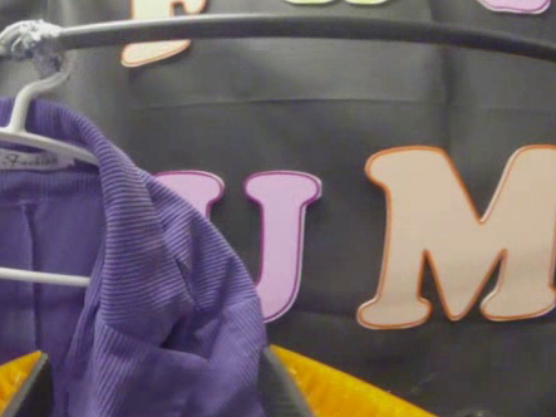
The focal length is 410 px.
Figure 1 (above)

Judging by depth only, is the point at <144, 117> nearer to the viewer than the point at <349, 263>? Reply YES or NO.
NO

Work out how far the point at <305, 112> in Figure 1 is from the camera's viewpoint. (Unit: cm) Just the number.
62.8

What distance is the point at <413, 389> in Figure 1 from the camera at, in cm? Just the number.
58.0

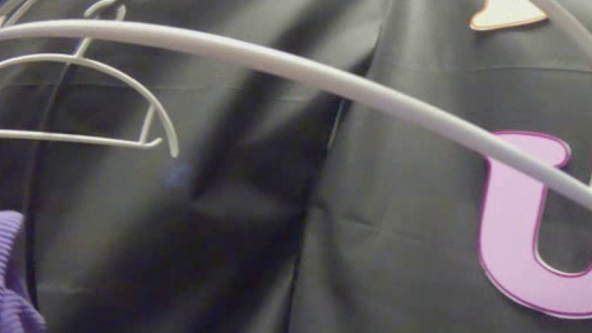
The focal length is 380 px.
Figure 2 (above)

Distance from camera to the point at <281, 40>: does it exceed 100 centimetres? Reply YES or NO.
NO

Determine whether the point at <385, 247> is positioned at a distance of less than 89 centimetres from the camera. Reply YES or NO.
YES

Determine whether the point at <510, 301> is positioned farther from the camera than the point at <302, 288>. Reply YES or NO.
NO

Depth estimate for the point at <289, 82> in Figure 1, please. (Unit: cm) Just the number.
64.0

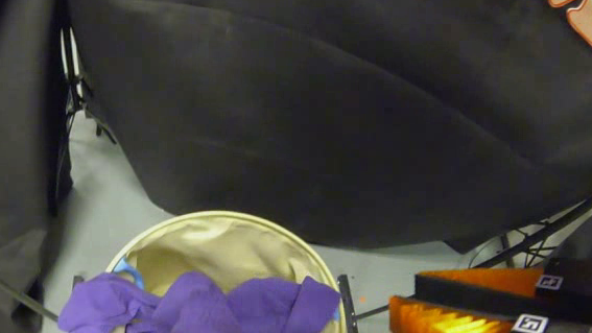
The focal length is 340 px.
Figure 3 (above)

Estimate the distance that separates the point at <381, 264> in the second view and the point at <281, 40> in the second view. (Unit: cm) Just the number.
53.3

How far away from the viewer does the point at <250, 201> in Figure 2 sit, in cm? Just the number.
71.9

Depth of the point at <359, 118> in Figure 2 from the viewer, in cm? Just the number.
74.3

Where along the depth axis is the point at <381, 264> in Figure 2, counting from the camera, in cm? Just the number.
62.1

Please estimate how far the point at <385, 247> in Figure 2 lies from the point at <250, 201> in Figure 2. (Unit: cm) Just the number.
27.9

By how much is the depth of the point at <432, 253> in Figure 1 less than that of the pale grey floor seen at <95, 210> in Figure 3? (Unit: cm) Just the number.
9.4

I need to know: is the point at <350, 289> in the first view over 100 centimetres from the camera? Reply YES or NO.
NO

